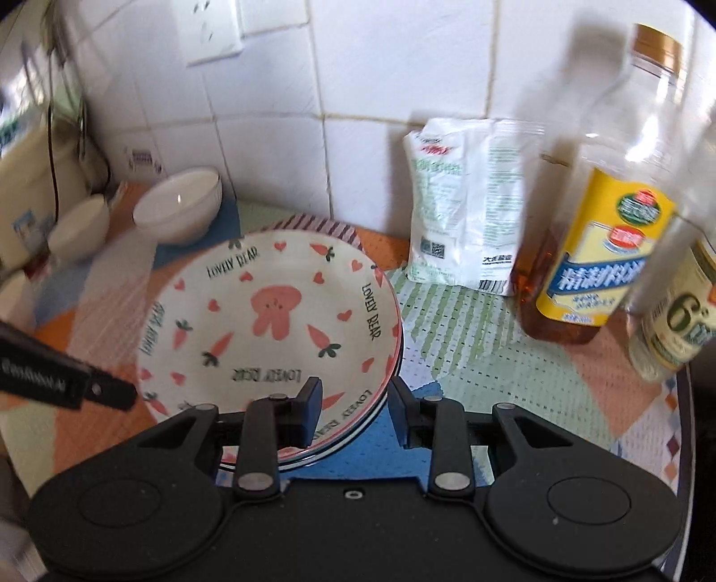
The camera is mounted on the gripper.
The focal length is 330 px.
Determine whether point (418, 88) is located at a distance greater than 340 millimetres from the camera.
No

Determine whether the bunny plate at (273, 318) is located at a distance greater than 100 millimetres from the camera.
Yes

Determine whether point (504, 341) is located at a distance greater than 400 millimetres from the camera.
No

